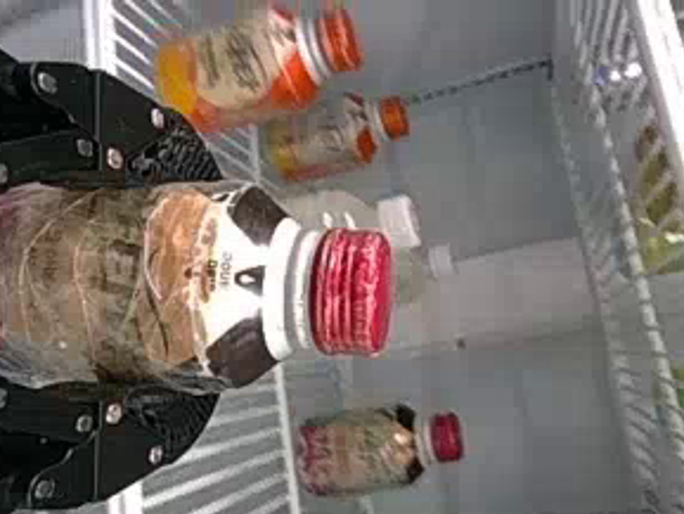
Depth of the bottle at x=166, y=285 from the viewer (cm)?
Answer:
approx. 13.7 cm
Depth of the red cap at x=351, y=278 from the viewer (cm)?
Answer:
approx. 14.5 cm
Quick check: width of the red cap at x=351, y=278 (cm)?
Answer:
approx. 2.2 cm
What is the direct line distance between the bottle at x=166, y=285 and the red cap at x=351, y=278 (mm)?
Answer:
approx. 50 mm
